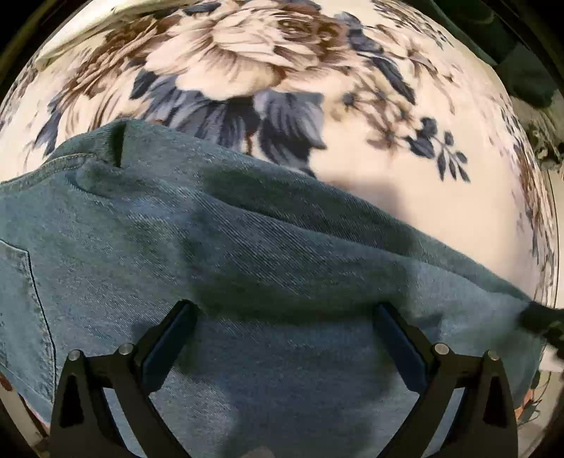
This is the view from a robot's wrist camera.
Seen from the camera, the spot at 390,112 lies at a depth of 6 inches.
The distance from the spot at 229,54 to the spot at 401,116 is 6 inches.
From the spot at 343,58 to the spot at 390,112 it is 3 inches.
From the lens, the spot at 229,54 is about 5 inches away.
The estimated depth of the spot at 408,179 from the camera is 6 inches.
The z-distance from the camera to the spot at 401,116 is 6 inches.
